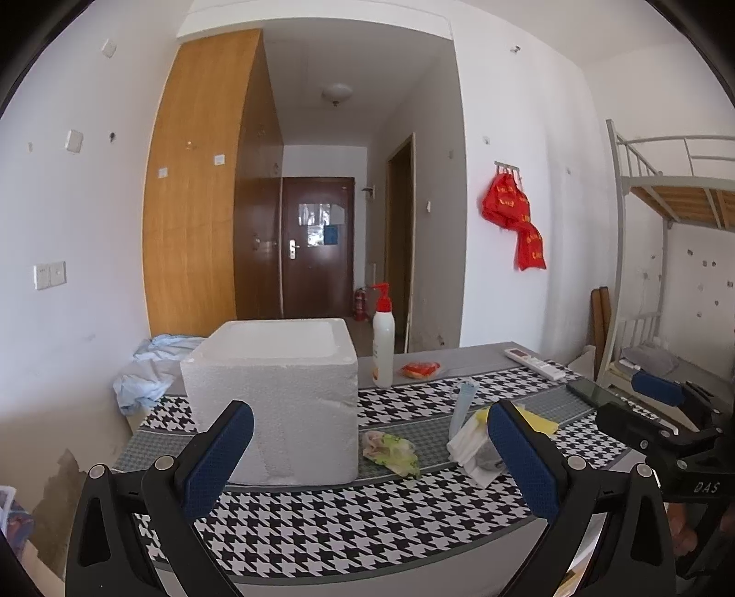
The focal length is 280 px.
Please report the distance between the lens and the foam box at (276, 395). Give it in centimeters.
Answer: 24.9 cm
How far is the surface at (340, 217) from where the picture was taken? Give it in centimeters.
Answer: 377.0 cm
Is it the surface at (555, 159) or the surface at (313, 334) that's farther from the camera?
Answer: the surface at (555, 159)
For the log: distance between the surface at (339, 417) and the surface at (392, 166)? Give it in centimeters.
Answer: 296.2 cm
Please identify which of the surface at (285, 501) and the surface at (392, 166) is nearest the camera.
Answer: the surface at (285, 501)
How far into the scene is the surface at (339, 417), counting from the camera? Give it in centimeters.
Answer: 26.6 cm
Work out how far the surface at (506, 116) is from the camera's viewpoint. Give it in centimeters.
Answer: 132.6 cm
